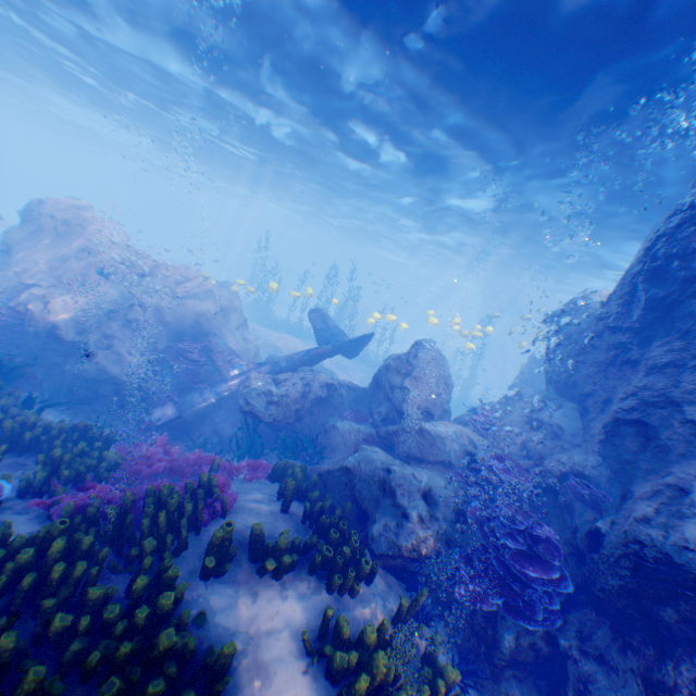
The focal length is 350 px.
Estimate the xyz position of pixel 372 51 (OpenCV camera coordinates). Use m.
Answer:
(0.73, -8.83, 10.38)

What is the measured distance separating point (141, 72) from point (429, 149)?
1512cm

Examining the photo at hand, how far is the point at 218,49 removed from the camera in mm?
13125

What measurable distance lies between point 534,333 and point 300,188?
29924 mm

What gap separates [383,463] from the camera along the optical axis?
7.39m

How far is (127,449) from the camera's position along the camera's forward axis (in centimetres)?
871

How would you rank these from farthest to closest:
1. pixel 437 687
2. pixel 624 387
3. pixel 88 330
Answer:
pixel 88 330 → pixel 624 387 → pixel 437 687

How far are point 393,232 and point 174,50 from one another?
25.1m

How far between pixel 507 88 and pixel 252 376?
1157 cm

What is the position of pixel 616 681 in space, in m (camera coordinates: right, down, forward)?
(3.54, 4.40, 4.59)

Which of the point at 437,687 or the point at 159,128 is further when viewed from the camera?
the point at 159,128

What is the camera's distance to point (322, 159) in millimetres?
21391

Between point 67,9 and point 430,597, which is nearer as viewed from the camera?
point 430,597

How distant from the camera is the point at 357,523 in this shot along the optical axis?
7133mm

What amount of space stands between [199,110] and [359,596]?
2468 cm

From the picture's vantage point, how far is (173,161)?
39125mm

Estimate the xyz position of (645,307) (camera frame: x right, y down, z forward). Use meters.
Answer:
(6.77, -0.93, 7.93)

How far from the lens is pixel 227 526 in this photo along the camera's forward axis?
190 inches

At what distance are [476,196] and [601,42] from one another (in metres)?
11.4

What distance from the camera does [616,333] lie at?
28.5ft

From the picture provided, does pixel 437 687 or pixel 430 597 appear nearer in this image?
pixel 437 687

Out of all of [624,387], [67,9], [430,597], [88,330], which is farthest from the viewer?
[67,9]

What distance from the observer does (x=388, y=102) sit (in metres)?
12.8
